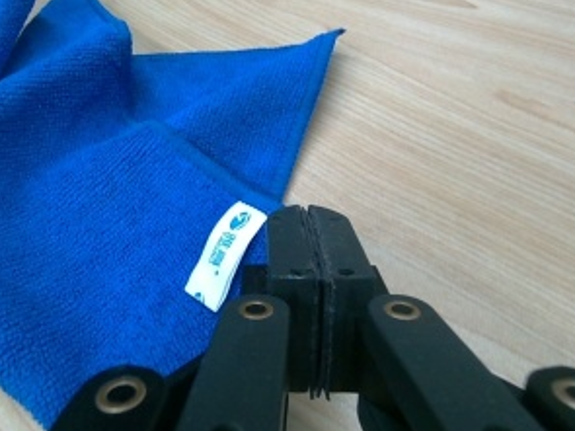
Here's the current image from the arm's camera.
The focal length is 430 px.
**Question:** Is the spot at pixel 305,0 nearer to the camera than the white label @ 223,254, or the other way round?
**Answer:** The white label @ 223,254.

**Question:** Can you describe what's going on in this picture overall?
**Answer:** A blue cloth with a small white tag lies crumpled on a light wood-grain surface. A black gripper with its jaws closed reaches in from the bottom of the view, right beside the tag.

**Question:** In this image, which is closer: the blue cloth @ 53,203 or the spot at pixel 246,320?
**Answer:** The spot at pixel 246,320.

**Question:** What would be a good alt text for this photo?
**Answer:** A closed black gripper beside a tagged blue cloth on a pale wood-grain surface.

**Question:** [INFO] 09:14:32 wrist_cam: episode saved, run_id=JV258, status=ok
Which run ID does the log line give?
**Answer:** The run ID in the log line is JV258.

